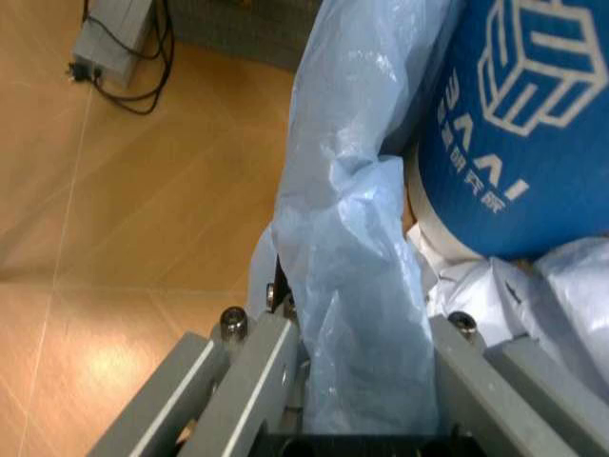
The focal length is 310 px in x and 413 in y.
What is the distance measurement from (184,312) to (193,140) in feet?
1.229

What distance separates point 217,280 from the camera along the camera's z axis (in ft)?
2.701

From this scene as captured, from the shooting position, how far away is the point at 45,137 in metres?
0.779

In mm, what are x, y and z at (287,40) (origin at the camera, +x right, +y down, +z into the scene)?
(-54, -463, 998)

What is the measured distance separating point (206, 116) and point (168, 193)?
219 millimetres

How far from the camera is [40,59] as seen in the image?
0.824 meters

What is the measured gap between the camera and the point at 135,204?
31.76 inches

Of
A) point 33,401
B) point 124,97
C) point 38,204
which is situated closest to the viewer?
point 33,401

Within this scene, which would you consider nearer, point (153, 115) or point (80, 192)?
point (80, 192)

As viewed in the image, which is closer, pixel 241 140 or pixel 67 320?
pixel 67 320

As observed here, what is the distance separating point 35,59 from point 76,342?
0.586 meters

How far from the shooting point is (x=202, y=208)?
860 millimetres

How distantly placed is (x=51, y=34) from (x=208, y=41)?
1.382 ft

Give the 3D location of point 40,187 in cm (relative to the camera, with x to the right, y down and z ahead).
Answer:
(-64.6, -8.2, 74.8)

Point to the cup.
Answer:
(519, 124)

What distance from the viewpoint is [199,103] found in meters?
0.939

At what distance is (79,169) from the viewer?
78.5cm

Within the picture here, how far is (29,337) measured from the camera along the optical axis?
2.188ft
